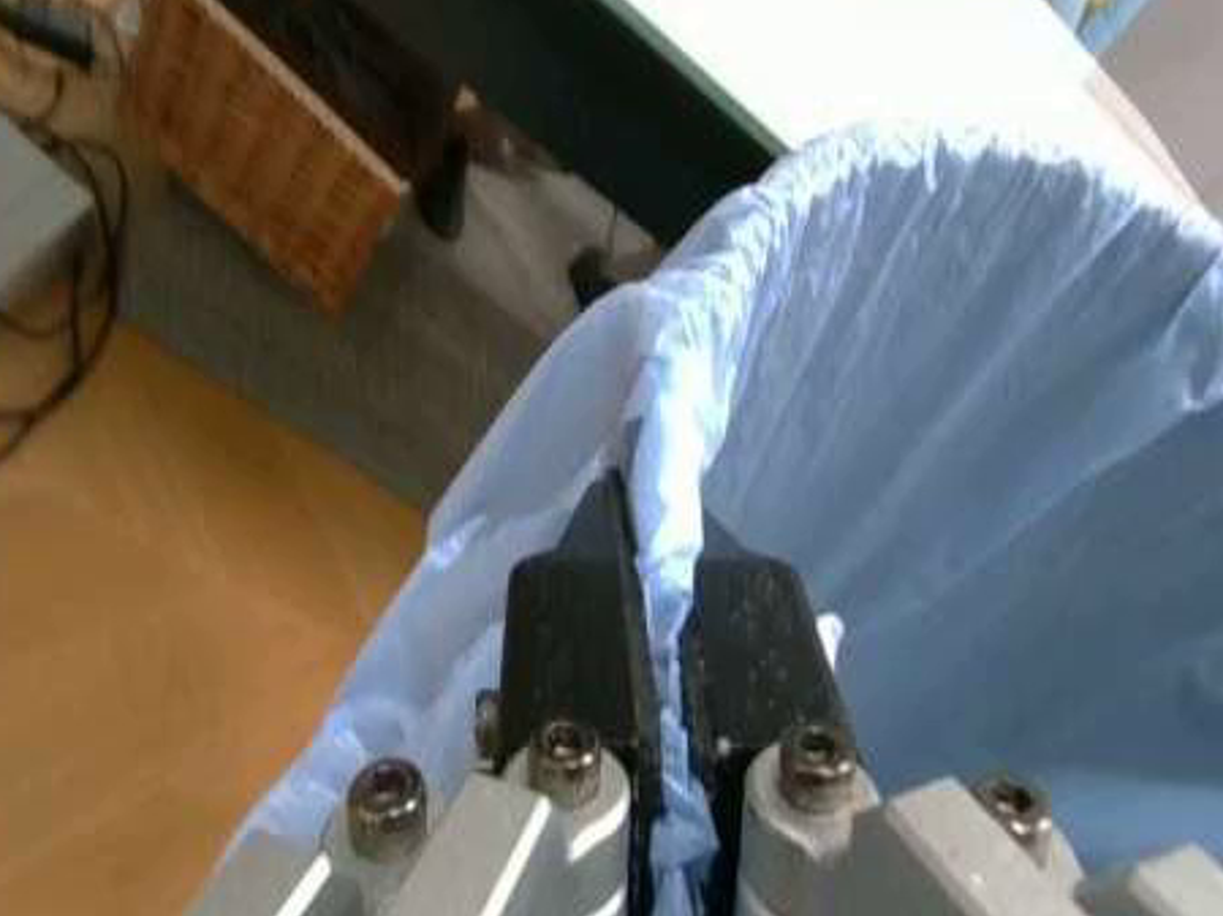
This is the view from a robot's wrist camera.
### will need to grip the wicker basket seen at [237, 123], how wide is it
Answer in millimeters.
176

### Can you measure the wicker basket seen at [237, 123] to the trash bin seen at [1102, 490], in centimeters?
94.1

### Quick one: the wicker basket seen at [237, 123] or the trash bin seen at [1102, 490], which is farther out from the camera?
wicker basket

